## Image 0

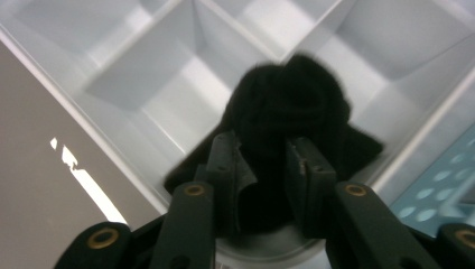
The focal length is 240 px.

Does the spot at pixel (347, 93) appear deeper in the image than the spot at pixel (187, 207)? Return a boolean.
True
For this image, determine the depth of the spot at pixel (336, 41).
Approx. 0.176 metres.
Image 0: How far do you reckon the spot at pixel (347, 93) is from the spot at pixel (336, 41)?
Approx. 0.039 metres.
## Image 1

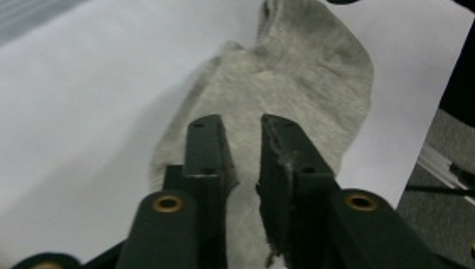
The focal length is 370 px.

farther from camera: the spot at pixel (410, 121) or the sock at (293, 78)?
The spot at pixel (410, 121).
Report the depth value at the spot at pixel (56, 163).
Approx. 0.143 metres.
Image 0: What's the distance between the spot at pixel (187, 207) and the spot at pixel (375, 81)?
Approx. 0.165 metres.
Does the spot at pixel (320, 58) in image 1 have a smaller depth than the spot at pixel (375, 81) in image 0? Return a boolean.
False
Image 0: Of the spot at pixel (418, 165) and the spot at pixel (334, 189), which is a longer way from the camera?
The spot at pixel (418, 165).
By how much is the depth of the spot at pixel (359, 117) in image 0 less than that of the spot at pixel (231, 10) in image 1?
0.056 metres.
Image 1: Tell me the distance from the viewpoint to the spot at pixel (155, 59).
Approx. 0.186 metres.
